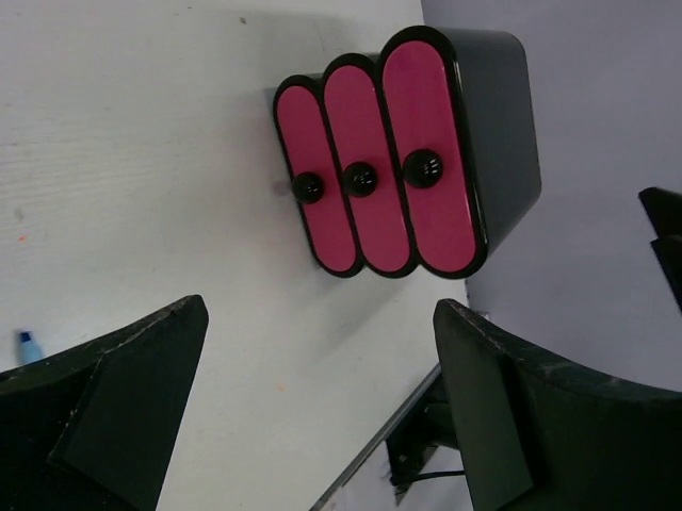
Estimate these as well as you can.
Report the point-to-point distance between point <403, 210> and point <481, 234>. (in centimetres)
About 6.7 cm.

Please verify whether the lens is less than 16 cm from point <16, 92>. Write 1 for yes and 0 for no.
0

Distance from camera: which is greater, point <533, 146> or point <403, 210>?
Point <533, 146>.

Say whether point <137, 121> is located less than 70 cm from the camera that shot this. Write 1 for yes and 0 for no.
1

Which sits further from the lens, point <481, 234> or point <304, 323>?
Point <304, 323>.

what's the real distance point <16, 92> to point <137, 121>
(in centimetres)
About 7.2 cm.

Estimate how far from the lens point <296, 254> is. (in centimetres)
About 42.4 cm.

